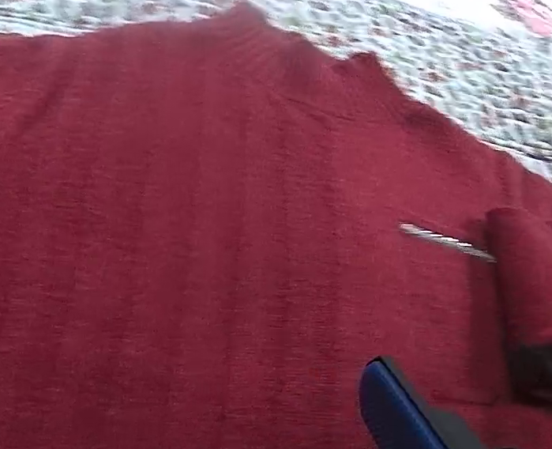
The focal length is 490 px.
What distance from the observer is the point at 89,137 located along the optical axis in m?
0.231

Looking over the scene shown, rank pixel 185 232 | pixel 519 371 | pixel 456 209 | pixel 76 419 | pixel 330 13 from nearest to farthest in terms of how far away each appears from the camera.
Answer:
pixel 76 419, pixel 185 232, pixel 519 371, pixel 456 209, pixel 330 13

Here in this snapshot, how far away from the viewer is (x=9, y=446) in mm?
146

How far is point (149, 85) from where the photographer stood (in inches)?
10.28

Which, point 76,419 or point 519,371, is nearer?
point 76,419

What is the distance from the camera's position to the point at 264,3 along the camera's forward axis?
0.363 meters

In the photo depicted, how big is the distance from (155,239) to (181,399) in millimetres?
74

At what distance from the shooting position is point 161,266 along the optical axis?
0.210 m

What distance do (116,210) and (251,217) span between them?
2.61 inches

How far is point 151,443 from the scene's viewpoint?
17.1 cm

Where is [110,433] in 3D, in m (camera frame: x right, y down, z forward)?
(-0.060, 0.081, 0.166)

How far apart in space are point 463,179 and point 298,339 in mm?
183

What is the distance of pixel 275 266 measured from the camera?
0.232m

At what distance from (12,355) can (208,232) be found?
4.17 inches

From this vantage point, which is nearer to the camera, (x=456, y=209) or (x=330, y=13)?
(x=456, y=209)

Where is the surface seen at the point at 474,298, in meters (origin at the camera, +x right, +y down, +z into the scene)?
(0.122, 0.043, 0.275)

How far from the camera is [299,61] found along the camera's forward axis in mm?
326

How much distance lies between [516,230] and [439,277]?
81mm

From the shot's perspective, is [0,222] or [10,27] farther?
[10,27]

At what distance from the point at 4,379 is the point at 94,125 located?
0.137m

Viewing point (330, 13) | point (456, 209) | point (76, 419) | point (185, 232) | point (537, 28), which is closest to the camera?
point (76, 419)

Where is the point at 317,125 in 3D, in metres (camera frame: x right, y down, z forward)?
(0.027, -0.060, 0.295)

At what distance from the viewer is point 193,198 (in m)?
0.234
